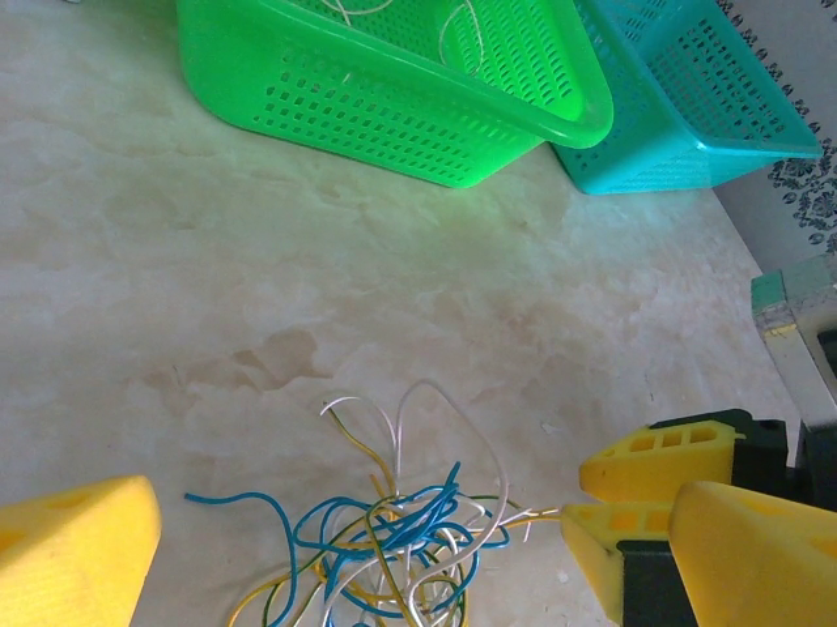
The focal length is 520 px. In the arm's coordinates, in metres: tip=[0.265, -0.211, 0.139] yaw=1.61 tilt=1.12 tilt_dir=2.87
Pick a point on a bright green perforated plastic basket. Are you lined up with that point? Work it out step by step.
Bright green perforated plastic basket: at (368, 92)
Spot straight below the gripper: (226, 572)
Error right in the image ≈ 0.008 m
Error up in the image ≈ 0.200 m
Image right, in the arm's axes = (cos(yaw), sin(yaw)) = (cos(1.61), sin(1.61)) = (-0.039, 0.999)
Image up, in the arm's axes = (-sin(yaw), cos(yaw)) = (-0.999, -0.039)
Move = error right × image right + error up × image up = 0.008 × (-0.039, 0.999) + 0.200 × (-0.999, -0.039) = (-0.200, 0.000) m
Goal = tip + move = (0.265, -0.211) + (-0.200, 0.000) = (0.065, -0.211) m
Length of the move = √((-0.200)² + 0.000²) = 0.200 m
Lined up (within 0.02 m)? 0.200 ≥ 0.02, so no
